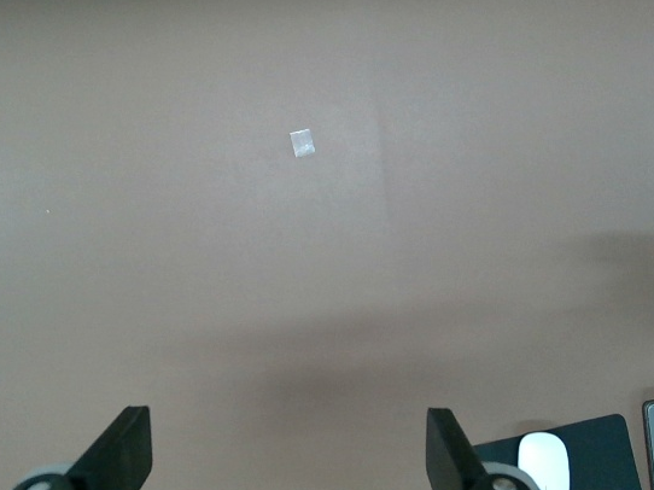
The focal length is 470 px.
Input: How much reach is still needed along the approach axis to get level with the small pale scrap located at (299, 139) (centimetres)?
Output: 40.9 cm
Input: From the wrist camera's point of view, how high or low is the small pale scrap located at (299, 139) relative to the gripper's aim (centimetres)?
Output: up: 14.9 cm
